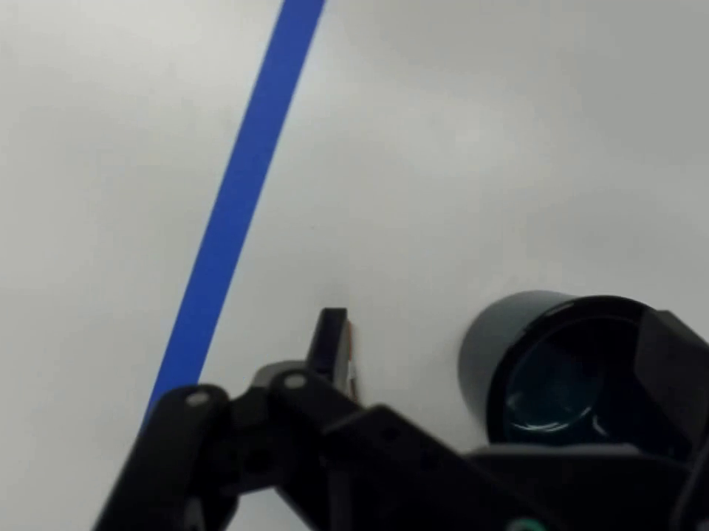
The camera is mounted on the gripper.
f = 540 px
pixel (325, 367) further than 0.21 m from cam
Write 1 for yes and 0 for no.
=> 0
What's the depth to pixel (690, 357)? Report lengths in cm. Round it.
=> 13 cm
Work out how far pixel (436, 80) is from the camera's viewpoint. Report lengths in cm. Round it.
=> 32 cm
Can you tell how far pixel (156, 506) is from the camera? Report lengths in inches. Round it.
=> 3 in
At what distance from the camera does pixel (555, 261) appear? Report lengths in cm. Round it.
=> 32 cm
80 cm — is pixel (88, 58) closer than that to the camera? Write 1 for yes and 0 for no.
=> 1
